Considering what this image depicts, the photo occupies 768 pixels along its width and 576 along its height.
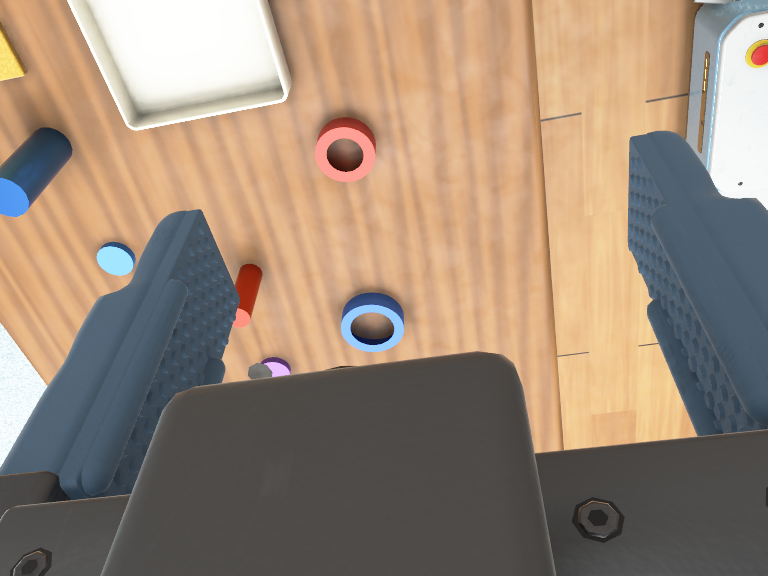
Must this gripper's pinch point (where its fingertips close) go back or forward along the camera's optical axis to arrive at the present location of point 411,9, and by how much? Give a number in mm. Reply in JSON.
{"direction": "forward", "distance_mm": 369}

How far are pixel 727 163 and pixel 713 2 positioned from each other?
0.283 meters

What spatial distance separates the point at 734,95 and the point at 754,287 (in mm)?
1250

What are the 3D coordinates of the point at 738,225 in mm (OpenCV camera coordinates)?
(58, -10, 110)

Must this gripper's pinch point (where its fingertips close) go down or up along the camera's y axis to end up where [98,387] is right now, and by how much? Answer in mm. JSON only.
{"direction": "down", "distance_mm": 31}

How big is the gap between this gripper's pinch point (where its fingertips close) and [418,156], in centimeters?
45.9

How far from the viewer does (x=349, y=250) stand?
26.38 inches

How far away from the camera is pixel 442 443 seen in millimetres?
49

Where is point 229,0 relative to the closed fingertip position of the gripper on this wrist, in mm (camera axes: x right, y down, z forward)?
(-126, -207, 364)

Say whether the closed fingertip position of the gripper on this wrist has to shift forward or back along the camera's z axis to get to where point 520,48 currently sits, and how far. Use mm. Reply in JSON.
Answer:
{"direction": "forward", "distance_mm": 385}

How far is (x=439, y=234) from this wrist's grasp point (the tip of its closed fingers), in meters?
0.502

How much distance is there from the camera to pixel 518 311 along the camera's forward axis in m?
0.713

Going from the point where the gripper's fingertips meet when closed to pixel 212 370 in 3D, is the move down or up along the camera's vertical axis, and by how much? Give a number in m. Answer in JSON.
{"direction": "down", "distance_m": 0.032}

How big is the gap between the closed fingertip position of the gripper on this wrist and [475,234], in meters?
0.505

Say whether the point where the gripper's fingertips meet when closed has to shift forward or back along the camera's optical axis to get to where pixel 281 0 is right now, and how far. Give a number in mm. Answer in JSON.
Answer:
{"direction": "forward", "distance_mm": 367}

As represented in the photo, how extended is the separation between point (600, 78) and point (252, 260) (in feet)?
3.207

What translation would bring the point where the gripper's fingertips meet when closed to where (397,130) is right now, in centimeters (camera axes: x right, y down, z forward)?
(0.4, -12.2, 43.2)

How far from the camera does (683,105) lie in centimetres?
140.0

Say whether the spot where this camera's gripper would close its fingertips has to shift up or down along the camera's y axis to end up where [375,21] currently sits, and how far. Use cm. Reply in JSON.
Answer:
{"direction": "up", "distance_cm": 19.5}

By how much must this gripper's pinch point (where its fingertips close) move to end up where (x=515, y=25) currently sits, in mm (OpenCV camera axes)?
(96, -191, 374)
